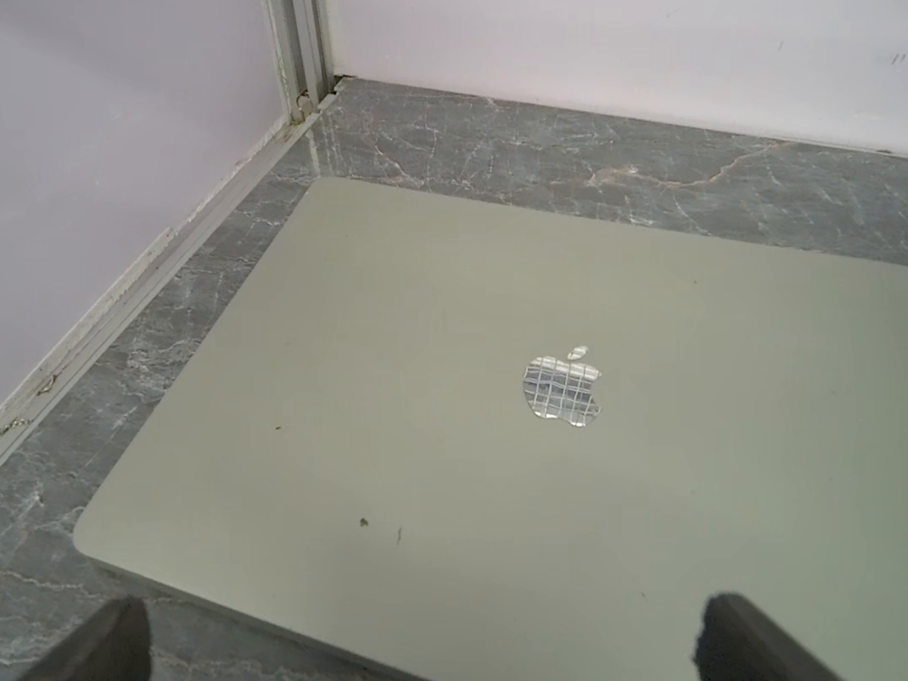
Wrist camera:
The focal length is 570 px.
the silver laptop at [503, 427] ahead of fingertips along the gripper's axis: 11.2 cm
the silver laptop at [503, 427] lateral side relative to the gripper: right
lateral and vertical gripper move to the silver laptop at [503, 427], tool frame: right: 3.7 cm and down: 4.9 cm
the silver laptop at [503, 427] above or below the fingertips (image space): above
